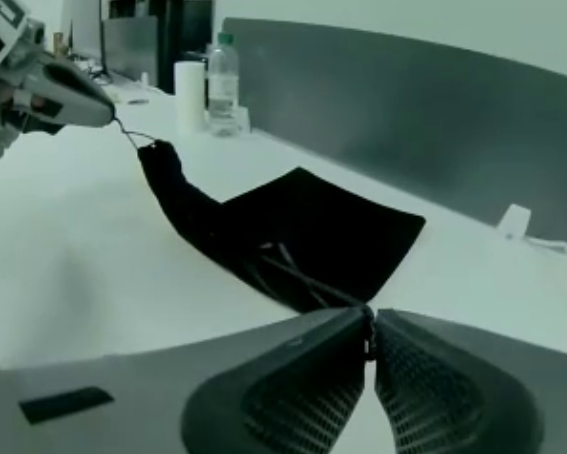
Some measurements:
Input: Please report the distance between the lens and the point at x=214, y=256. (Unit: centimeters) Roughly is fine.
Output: 34 cm.
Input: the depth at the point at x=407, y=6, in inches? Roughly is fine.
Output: 20 in.
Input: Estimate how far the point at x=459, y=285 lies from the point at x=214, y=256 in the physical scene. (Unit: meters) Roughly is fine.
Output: 0.28 m.
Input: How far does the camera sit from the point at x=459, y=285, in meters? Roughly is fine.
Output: 0.29 m.
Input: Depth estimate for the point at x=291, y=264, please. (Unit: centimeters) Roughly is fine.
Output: 33 cm.
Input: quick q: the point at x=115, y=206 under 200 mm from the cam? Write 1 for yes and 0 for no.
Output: 0
